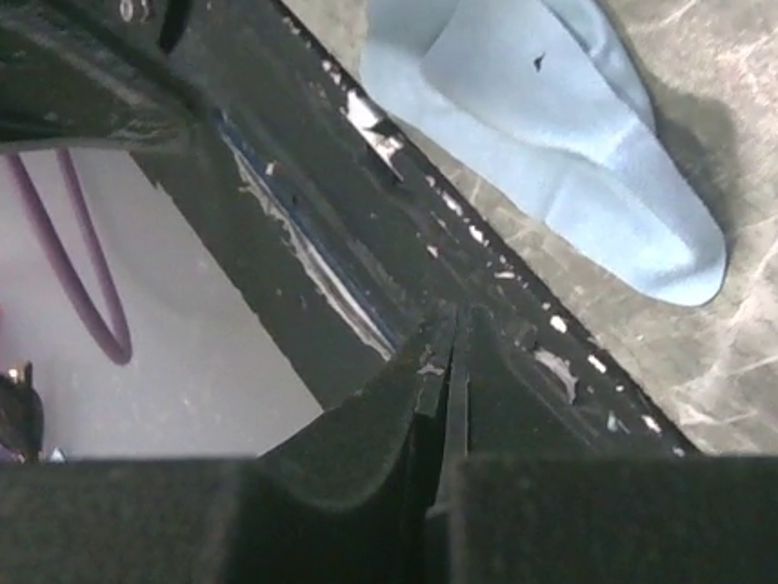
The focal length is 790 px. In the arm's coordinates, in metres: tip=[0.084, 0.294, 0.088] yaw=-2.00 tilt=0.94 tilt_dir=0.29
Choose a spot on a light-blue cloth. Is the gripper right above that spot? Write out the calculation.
Light-blue cloth: at (497, 64)
Where the gripper would land: (659, 242)
Gap right in the picture ≈ -0.045 m
Gap up in the picture ≈ 0.044 m
Picture right, in the arm's axes = (cos(yaw), sin(yaw)) = (cos(-2.00), sin(-2.00)) = (-0.416, -0.909)
Picture up, in the arm's axes = (-sin(yaw), cos(yaw)) = (0.909, -0.416)
Move = gap right × picture right + gap up × picture up = -0.045 × (-0.416, -0.909) + 0.044 × (0.909, -0.416) = (0.059, 0.023) m
Target = tip + move = (0.084, 0.294) + (0.059, 0.023) = (0.143, 0.317) m
Distance to move = √(0.059² + 0.023²) = 0.063 m
Lined up (within 0.02 m)? 0.063 ≥ 0.02, so no
